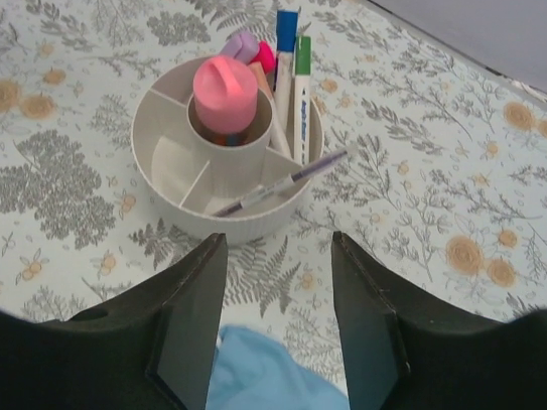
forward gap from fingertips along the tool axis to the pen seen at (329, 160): 12.2 cm
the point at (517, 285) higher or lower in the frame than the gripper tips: lower
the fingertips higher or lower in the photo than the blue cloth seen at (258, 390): higher
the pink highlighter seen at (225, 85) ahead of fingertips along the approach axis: 12.6 cm
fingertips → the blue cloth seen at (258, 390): 21.0 cm
